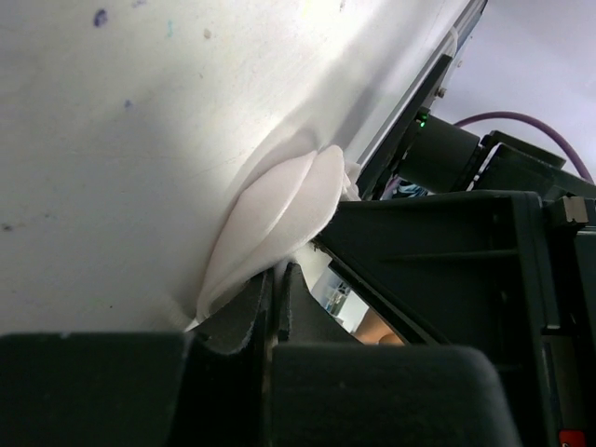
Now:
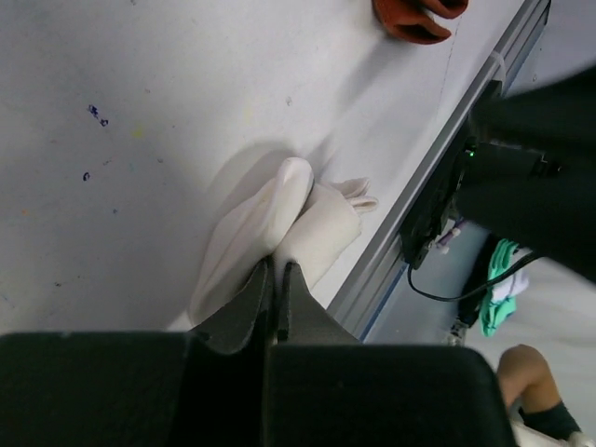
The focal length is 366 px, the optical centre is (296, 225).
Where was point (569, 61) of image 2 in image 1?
[489, 56]
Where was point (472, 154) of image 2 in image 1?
[422, 124]
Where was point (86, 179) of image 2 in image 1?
[98, 24]
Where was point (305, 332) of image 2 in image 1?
on the gripper
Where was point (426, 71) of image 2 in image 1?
[422, 23]
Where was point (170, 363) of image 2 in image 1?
on the gripper
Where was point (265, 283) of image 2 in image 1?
on the gripper
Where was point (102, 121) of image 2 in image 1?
out of view
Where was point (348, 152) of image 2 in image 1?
[353, 94]
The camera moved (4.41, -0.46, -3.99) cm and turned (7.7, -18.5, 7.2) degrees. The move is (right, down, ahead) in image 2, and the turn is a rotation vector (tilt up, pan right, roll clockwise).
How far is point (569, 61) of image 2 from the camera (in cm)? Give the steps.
Match in image 1: (489, 56)
Lens distortion: small
Corrected for the turn = (489, 56) rotated by (-7.7, 18.5, -7.2) degrees = (630, 44)
Disparity in x = 630 - 569 = 61 px
Pixels from centre = 630 - 296 = 334 px
Depth = (focal length * move right - pixels from centre * move ahead) / disparity = (366 * 4.41 - 334 * (-3.99)) / 61 = (1614.06 - (-1332.66)) / 61 = 2946.72 / 61 = 48.3 cm
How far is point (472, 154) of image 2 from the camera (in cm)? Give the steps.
Match in image 1: (422, 124)
Lens distortion: small
Corrected for the turn = (422, 124) rotated by (-7.7, 18.5, -7.2) degrees = (555, 137)
Disparity in x = 555 - 472 = 83 px
Pixels from centre = 555 - 296 = 259 px
Depth = (focal length * move right - pixels from centre * move ahead) / disparity = (366 * 4.41 - 259 * (-3.99)) / 83 = (1614.06 - (-1033.41)) / 83 = 2647.47 / 83 = 31.9 cm
